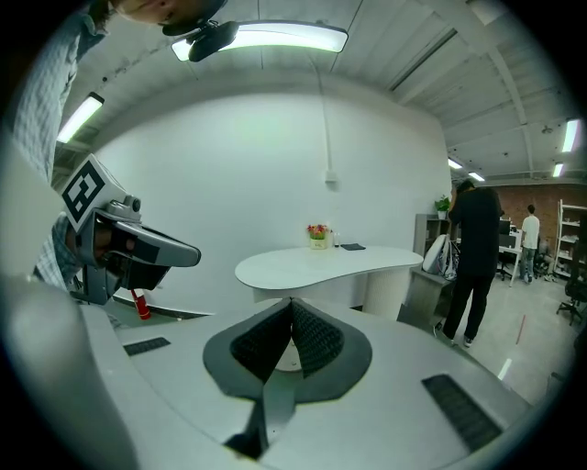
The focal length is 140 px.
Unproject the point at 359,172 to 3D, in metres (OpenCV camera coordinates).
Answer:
(0.585, -0.541, 1.103)

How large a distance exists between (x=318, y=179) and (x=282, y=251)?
64.9 centimetres

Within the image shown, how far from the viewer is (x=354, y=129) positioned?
3.456 feet

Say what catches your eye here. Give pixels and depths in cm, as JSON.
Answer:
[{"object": "desk", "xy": [329, 262], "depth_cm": 77.7}]

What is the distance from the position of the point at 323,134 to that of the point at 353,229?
0.871 metres

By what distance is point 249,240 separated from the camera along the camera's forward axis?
1.079 meters

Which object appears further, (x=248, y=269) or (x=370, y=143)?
(x=370, y=143)

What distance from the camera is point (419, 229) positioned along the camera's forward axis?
1.158 m

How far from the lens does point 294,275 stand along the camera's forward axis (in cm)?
62.2

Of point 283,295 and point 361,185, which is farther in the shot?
point 361,185

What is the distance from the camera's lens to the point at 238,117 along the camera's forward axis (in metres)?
0.938

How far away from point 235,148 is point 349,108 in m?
1.142

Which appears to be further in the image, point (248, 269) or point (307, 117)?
point (307, 117)

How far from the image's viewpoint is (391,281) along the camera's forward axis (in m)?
0.760

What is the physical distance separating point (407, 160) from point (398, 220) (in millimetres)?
682

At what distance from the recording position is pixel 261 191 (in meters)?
1.044

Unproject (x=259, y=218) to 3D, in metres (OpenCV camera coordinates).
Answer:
(-0.273, -0.120, 1.067)

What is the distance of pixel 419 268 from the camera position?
3.748 ft
